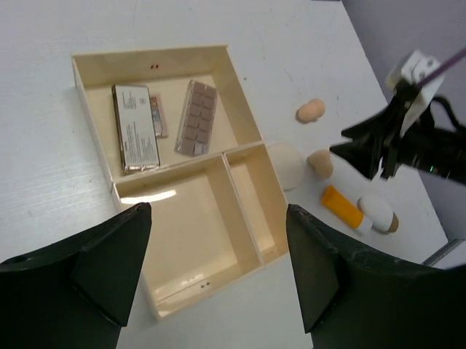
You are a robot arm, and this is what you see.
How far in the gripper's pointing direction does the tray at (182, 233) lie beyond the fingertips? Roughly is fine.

5 in

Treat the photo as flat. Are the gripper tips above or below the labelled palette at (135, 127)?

below

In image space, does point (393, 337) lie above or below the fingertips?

below

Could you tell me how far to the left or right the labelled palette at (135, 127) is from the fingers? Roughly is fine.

5 in left

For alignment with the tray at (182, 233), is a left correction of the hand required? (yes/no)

yes

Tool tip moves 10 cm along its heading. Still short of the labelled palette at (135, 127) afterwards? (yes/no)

yes

